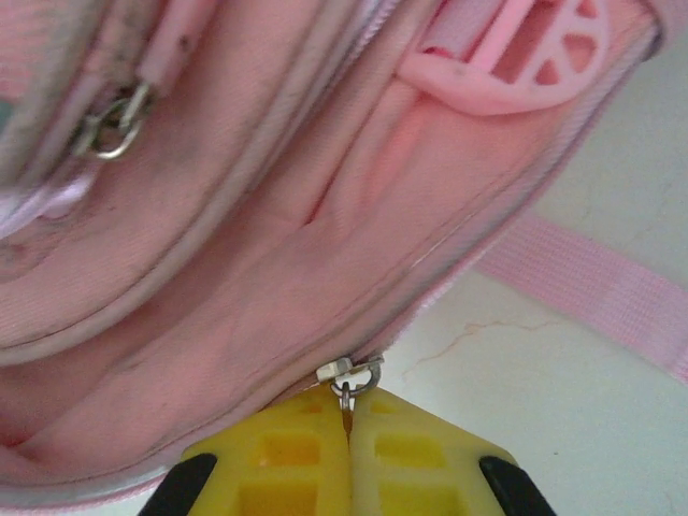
How far off is the surface at (591,88) from whoever took this picture, in cm? Roughly is fine. Write numbers in words.
Answer:
eight centimetres
How far from the camera would you say the surface at (242,320) is, in cm? Roughly is fine. Write numbers in words.
Answer:
nine centimetres
Using depth, how far is the surface at (258,237) from the surface at (287,366), in cm? Roughly is fine. Write numbers in words.
Answer:
three centimetres
Checking: how far is the surface at (258,237) from my camera right now, in cm? Roughly is fine. Write numbers in words.
Answer:
nine centimetres
